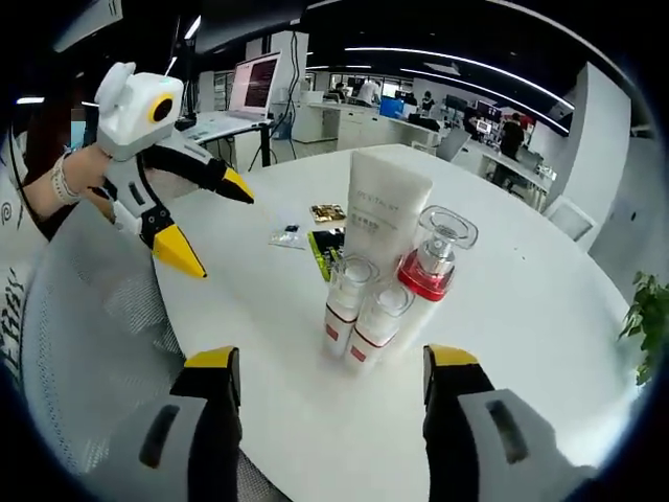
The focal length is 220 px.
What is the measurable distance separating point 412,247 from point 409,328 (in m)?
0.066

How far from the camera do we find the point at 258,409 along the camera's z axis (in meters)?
0.164

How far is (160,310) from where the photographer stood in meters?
0.231

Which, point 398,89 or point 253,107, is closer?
point 253,107

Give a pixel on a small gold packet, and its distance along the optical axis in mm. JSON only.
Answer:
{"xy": [327, 212], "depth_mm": 430}

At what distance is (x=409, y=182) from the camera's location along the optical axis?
12.2cm

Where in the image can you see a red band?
[423, 284]

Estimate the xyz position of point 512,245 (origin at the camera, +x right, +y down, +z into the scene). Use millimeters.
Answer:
(454, -16, 416)

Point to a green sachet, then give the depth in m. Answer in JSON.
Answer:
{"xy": [326, 246], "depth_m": 0.352}

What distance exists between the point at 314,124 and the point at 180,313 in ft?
12.432

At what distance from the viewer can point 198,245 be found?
1.089 feet

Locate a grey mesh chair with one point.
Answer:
(95,314)

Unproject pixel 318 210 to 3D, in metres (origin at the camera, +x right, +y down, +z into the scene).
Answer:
(-0.026, -0.082, 0.435)

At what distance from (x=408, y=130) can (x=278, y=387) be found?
2.998 metres

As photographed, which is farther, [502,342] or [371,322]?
[502,342]

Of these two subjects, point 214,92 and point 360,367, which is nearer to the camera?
point 360,367

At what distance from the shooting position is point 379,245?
0.497ft

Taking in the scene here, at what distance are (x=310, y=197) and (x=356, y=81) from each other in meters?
5.494

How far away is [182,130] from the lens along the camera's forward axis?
589 millimetres

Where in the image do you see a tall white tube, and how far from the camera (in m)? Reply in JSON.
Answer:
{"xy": [385, 214], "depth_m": 0.141}

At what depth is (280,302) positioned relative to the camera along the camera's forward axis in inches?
10.40

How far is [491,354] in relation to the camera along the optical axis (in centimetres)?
21.3
